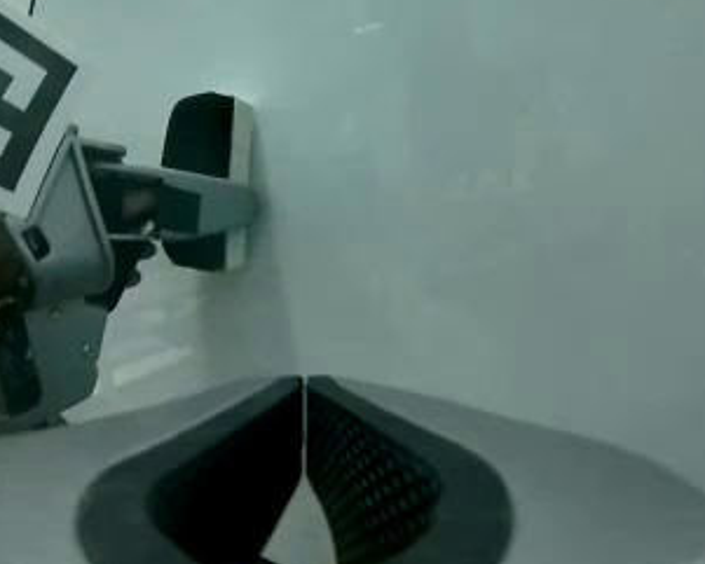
> Point to an eraser, then give the depth in cm.
(x=209, y=139), 18.3 cm
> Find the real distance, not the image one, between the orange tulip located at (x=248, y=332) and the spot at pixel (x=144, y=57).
orange tulip not visible
> Based on this photo, what's the distance between the spot at pixel (x=474, y=305) and the spot at pixel (x=589, y=10)?
roughly 15.2 cm
